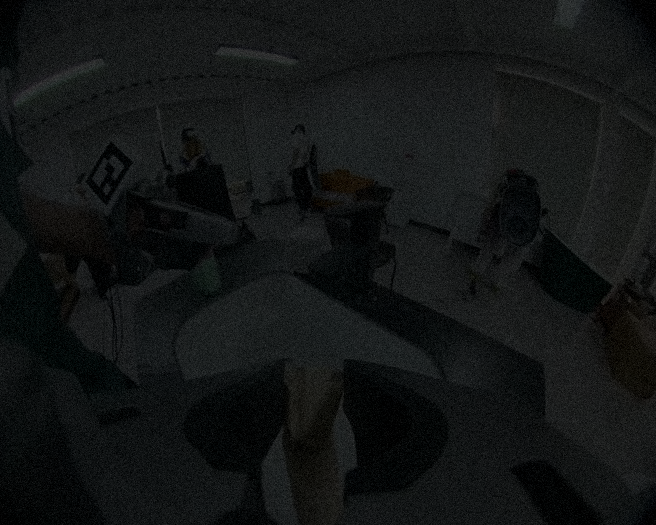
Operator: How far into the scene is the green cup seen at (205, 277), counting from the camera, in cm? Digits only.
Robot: 34.6
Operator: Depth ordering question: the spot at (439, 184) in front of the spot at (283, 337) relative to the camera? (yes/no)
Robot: No.
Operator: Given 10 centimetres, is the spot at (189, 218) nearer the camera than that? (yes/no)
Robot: No.
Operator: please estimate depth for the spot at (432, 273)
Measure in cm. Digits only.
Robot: 170.7
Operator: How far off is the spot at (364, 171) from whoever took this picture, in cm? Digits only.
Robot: 306.7
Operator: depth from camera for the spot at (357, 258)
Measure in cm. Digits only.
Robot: 26.8
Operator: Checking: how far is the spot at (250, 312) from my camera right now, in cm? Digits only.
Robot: 34.2
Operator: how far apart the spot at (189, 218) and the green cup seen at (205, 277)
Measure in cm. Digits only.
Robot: 24.1
